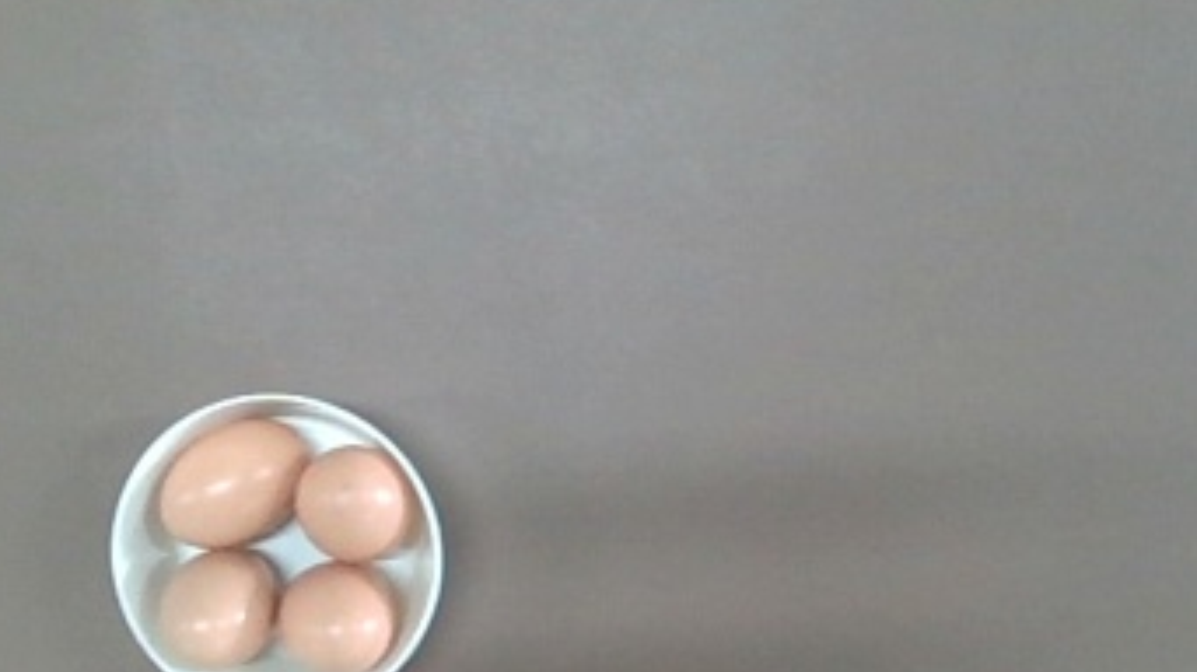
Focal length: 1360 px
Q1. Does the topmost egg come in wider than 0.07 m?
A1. no

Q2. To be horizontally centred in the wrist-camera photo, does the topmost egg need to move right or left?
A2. right

